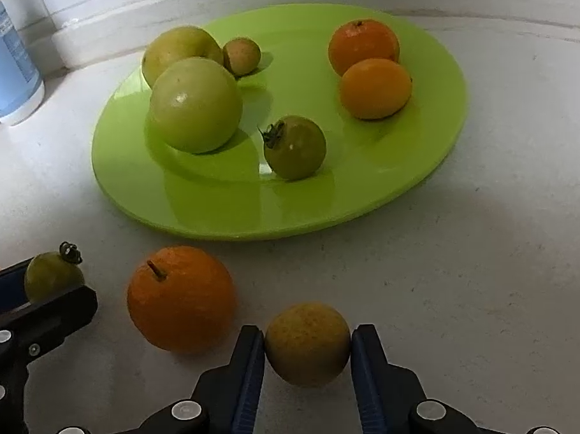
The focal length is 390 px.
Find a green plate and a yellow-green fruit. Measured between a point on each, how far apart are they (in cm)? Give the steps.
Green plate: at (225, 193), depth ≈ 17.9 cm
Yellow-green fruit: at (310, 337), depth ≈ 11.4 cm
Gap in the image plane ≈ 6.2 cm
Depth gap = 17.9 − 11.4 = 6.5 cm
Straight-line distance = √(gap in the image plane² + depth gap²) = √(6.2² + 6.5²) = 9.0 cm
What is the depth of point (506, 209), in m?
0.17
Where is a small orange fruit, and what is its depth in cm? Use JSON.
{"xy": [356, 41], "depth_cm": 20.1}
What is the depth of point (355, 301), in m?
0.15
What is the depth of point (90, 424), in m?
0.13
